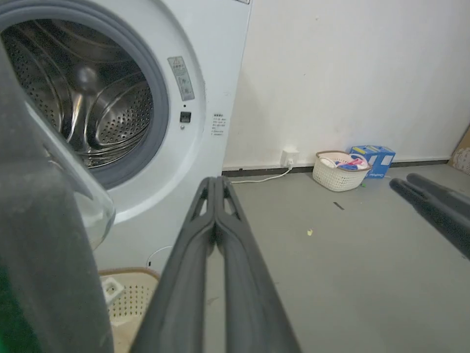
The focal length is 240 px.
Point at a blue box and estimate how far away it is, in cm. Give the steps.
Location: (378, 155)
Edges: (372, 145), (372, 178)
Size in the image = 178 - 145 = 33 px
Physical size ≈ 21.5 cm
Depth = focal length * physical size / size in the image = 240 * 21.5 / 33 = 156.4 cm
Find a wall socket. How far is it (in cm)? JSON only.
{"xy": [289, 152], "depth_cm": 132.8}
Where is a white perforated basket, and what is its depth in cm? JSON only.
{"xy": [339, 179], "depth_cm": 127.9}
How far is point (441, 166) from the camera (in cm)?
183.0
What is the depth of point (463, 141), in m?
1.753
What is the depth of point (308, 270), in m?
0.810
